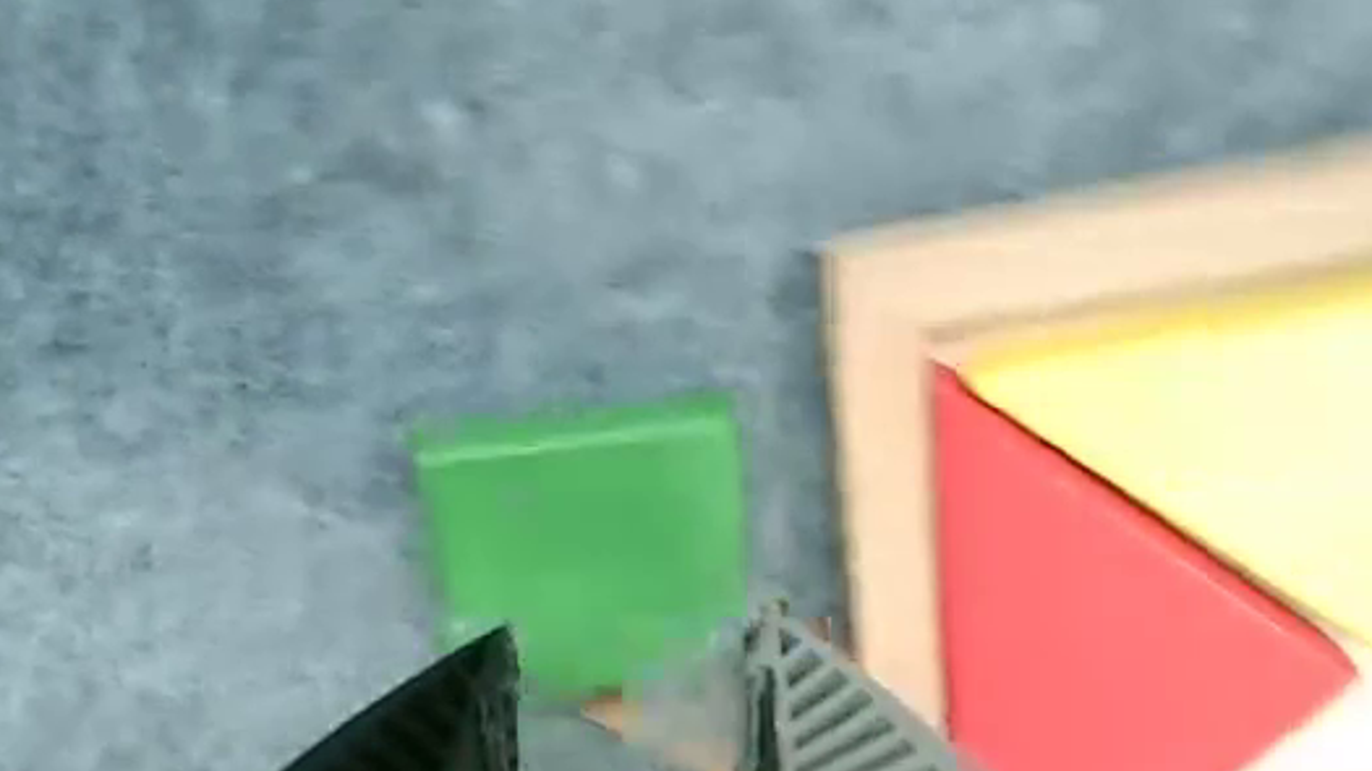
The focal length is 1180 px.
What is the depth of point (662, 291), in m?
0.128
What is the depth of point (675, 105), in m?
0.119
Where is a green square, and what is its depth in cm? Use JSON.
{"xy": [581, 534], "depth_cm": 13.3}
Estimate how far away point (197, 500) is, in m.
0.142
